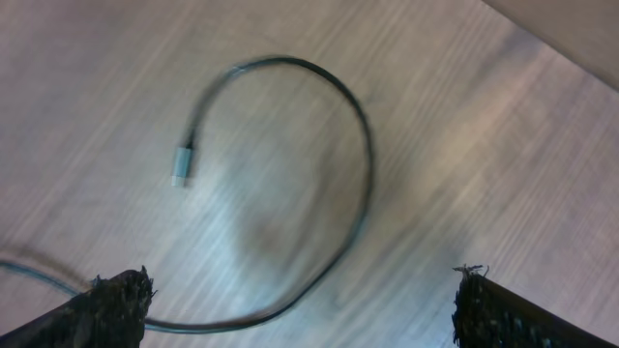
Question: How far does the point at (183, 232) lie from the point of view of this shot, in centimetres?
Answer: 22.4 centimetres.

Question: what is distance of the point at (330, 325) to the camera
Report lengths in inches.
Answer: 8.8 inches or so.

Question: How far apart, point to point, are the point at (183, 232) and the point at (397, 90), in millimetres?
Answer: 189 millimetres or so.

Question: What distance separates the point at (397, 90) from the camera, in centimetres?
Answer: Close to 23.6 centimetres.

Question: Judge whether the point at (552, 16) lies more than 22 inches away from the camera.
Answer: No.

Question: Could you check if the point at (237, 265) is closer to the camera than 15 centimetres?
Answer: No.

